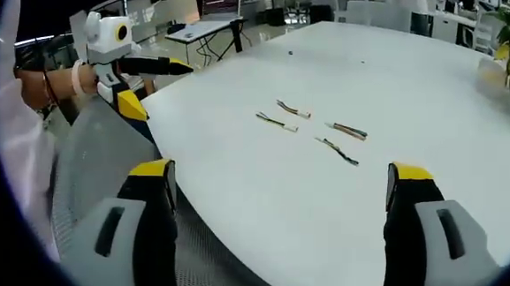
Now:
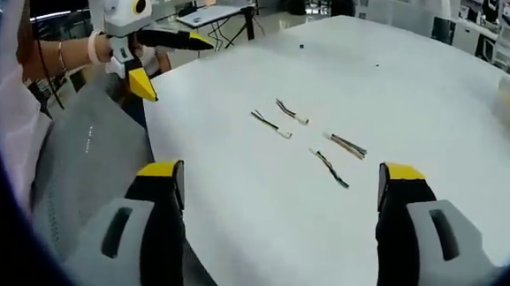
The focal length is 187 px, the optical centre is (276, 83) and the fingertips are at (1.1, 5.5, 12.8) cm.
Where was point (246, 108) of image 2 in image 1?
[249, 111]
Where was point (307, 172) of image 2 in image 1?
[315, 157]
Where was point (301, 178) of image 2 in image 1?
[314, 163]
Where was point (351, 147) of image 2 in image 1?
[353, 132]
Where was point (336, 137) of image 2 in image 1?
[339, 125]
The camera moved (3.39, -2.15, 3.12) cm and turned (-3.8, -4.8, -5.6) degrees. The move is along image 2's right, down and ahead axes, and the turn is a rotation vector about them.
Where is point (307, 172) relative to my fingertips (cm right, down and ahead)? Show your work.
In image 1: (315, 157)
Lens distortion: too large to triangulate
Depth ~ 24.3 cm
Right of the camera ~ 4.3 cm
Down from the camera ~ 12.8 cm
From the fingertips = (right, down, depth) - fingertips = (4.3, 12.8, 24.3) - (1.1, 5.5, 12.8) = (3.2, 7.3, 11.5) cm
Is that point where the fingertips would close? no
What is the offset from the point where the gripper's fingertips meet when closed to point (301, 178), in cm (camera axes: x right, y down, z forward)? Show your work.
In image 1: (314, 163)
Lens distortion: too large to triangulate
Depth ~ 23.5 cm
Right of the camera ~ 3.5 cm
Down from the camera ~ 13.4 cm
From the fingertips = (right, down, depth) - fingertips = (3.5, 13.4, 23.5) - (1.1, 5.5, 12.8) = (2.4, 7.9, 10.7) cm
Is that point where the fingertips would close? no
